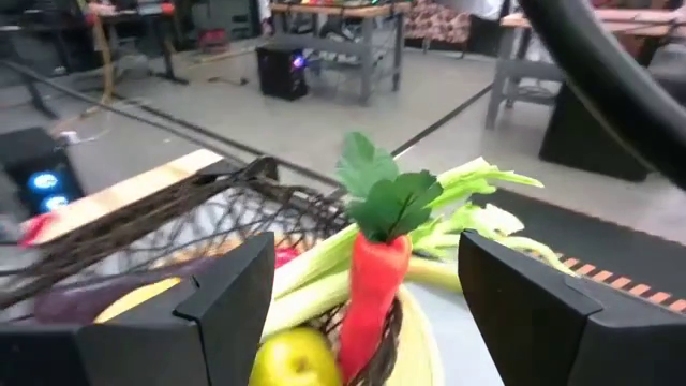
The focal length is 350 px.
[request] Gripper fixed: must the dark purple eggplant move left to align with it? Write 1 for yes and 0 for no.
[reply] 0
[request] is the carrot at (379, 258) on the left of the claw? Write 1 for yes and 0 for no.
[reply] 0
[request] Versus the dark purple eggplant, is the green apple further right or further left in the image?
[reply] Right.
